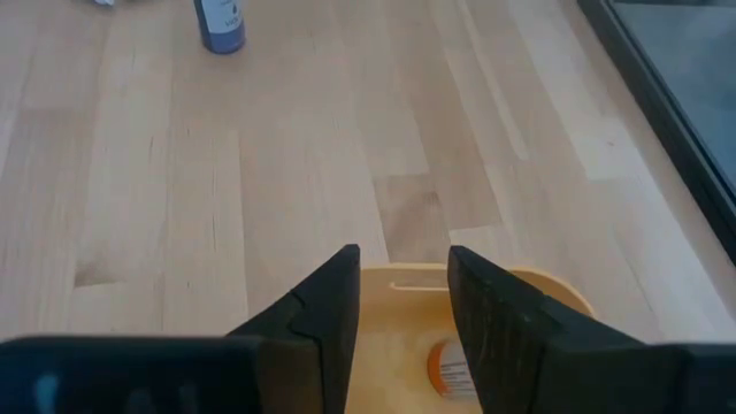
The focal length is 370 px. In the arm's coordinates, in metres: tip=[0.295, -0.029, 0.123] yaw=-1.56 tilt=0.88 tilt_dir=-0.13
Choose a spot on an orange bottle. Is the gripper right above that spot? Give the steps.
Orange bottle: pixel (443, 367)
Going straight down, the gripper lands at: (347, 344)
Gap right in the image ≈ 0.055 m
Gap up in the image ≈ -0.014 m
Image right, in the arm's axes = (cos(yaw), sin(yaw)) = (cos(-1.56), sin(-1.56)) = (0.011, -1.000)
Image up, in the arm's axes = (-sin(yaw), cos(yaw)) = (1.000, 0.011)
Move = gap right × image right + gap up × image up = 0.055 × (0.011, -1.000) + (-0.014) × (1.000, 0.011) = (-0.013, -0.055) m
Goal = tip + move = (0.295, -0.029) + (-0.013, -0.055) = (0.282, -0.084) m
Distance to move = √((-0.013)² + (-0.055)²) = 0.057 m
Lined up (within 0.02 m)? 0.057 ≥ 0.02, so no
